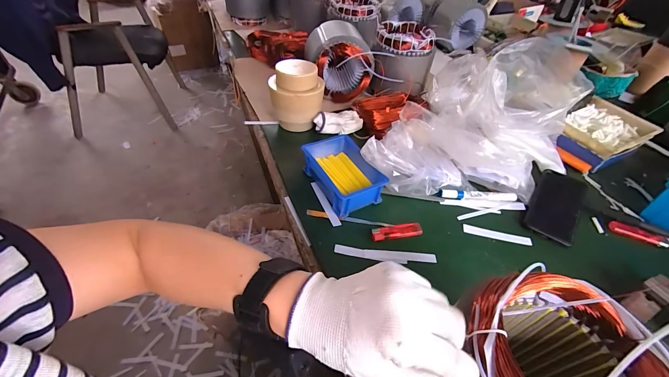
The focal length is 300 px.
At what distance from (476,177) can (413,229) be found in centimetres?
20.2

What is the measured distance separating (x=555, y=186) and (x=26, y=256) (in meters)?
0.742

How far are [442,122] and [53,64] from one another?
203.2 cm

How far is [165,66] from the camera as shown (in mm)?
2383

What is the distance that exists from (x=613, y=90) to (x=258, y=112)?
1.063 m

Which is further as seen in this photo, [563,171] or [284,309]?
[563,171]

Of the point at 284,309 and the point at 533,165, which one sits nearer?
the point at 284,309

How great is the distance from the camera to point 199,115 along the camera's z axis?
214.5 centimetres

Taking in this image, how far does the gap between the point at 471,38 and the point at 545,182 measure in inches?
30.72

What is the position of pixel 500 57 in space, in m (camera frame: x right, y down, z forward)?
(0.324, -0.254, 0.588)

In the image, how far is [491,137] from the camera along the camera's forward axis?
1.972 feet

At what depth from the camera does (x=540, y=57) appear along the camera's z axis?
0.615 meters

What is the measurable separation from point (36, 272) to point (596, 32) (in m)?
1.810

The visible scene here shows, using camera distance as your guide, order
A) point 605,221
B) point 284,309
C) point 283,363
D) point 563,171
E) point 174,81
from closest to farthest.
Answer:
1. point 284,309
2. point 605,221
3. point 563,171
4. point 283,363
5. point 174,81

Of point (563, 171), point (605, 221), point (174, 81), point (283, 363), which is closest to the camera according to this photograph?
point (605, 221)

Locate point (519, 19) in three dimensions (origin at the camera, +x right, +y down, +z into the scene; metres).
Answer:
(0.827, -0.754, 1.350)

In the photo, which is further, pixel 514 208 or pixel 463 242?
pixel 514 208

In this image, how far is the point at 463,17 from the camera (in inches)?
41.41

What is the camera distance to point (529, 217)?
53.3 centimetres

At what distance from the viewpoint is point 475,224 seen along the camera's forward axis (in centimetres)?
52.5

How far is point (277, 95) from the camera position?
616 millimetres

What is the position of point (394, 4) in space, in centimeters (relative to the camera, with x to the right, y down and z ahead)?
(22.1, -67.3, 110.9)

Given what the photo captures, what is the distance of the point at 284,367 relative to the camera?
103.0 cm
